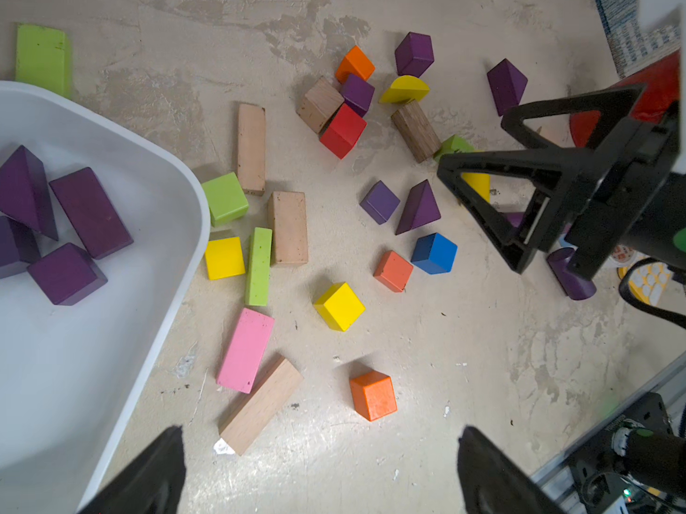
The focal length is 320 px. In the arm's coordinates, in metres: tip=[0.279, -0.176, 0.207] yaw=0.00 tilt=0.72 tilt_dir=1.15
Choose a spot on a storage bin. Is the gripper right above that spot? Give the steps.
Storage bin: at (159, 330)
Spot straight below the gripper: (251, 365)
Gap right in the image ≈ -0.062 m
Gap up in the image ≈ 0.028 m
Image right, in the arm's axes = (cos(yaw), sin(yaw)) = (cos(0.00), sin(0.00)) = (1.000, 0.000)
Image up, in the arm's axes = (-sin(yaw), cos(yaw)) = (0.000, 1.000)
Move = gap right · image right + gap up · image up = -0.062 · (1.000, 0.000) + 0.028 · (0.000, 1.000) = (-0.062, 0.028) m
Goal = tip + move = (0.279, -0.176) + (-0.062, 0.028) = (0.217, -0.148) m
Distance to move = √((-0.062)² + 0.028²) = 0.068 m
Lined up (within 0.02 m)? 0.068 ≥ 0.02, so no
